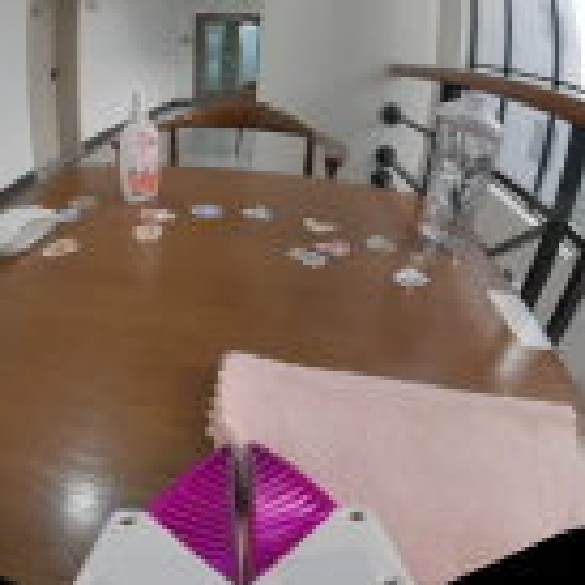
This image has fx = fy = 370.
Prompt: Depth to the spot at (219,14), please.
Response: 5.572 m

Prompt: camera to the spot at (360,369) distance pls
Response: 0.271 m

Prompt: Checking: how far is the spot at (514,301) from my camera right now?
Response: 0.398 m

Prompt: Depth reading at the spot at (2,484)?
Response: 0.139 m

Prompt: Is the spot at (134,40) more distant from the camera than 2 m?
Response: yep

Prompt: The spot at (130,23) or the spot at (219,348): which one is farther away from the camera?
Response: the spot at (130,23)

Prompt: Tell me how far it is between the spot at (2,484) and the spot at (514,301).
Response: 0.514 m

